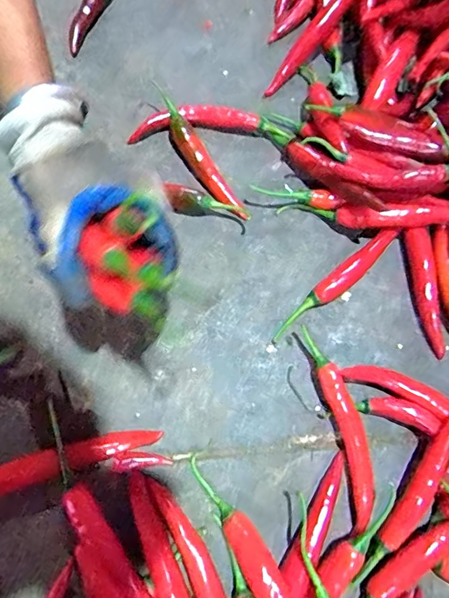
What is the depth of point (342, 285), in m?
0.38
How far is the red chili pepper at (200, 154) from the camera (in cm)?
42.1
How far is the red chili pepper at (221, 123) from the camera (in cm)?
43.1
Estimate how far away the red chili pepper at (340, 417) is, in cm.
35.7
